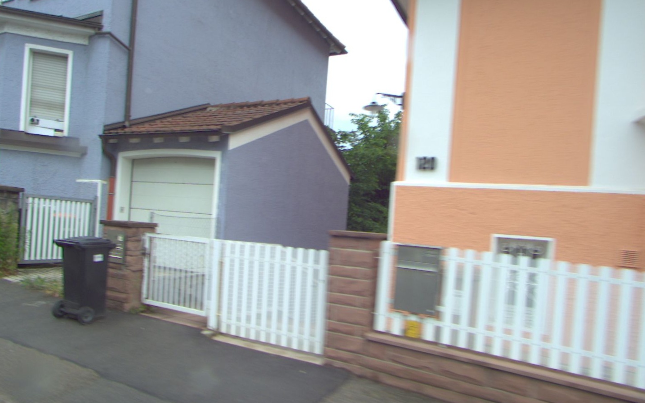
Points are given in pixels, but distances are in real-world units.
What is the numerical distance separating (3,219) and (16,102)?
2905 mm

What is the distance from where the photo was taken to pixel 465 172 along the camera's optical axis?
5.73m

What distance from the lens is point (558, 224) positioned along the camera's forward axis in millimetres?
5204

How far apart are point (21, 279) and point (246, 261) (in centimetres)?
421

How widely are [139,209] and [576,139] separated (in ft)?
24.7

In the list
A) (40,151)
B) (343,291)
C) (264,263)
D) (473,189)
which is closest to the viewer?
(343,291)

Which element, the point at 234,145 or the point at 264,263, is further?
the point at 234,145

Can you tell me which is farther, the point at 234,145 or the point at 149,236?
the point at 234,145

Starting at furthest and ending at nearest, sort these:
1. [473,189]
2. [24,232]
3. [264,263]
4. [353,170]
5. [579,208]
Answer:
1. [353,170]
2. [24,232]
3. [473,189]
4. [579,208]
5. [264,263]

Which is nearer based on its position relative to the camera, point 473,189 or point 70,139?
point 473,189

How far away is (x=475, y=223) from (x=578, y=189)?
1.13 meters

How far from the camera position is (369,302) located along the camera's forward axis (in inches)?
158

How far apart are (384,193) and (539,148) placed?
639 inches

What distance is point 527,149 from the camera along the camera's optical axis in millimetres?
5466

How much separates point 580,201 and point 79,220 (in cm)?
800

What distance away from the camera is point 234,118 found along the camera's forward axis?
29.2ft

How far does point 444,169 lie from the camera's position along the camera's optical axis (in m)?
5.82

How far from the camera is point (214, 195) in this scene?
25.3 feet

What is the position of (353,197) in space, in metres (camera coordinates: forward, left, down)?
(15.47, -1.05, -0.11)

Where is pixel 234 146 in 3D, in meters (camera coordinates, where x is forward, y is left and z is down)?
(7.66, 1.53, -0.91)

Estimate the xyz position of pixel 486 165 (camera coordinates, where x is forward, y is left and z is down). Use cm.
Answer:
(564, -200, -42)

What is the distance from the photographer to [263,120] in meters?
8.40

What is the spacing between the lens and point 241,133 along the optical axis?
25.8ft
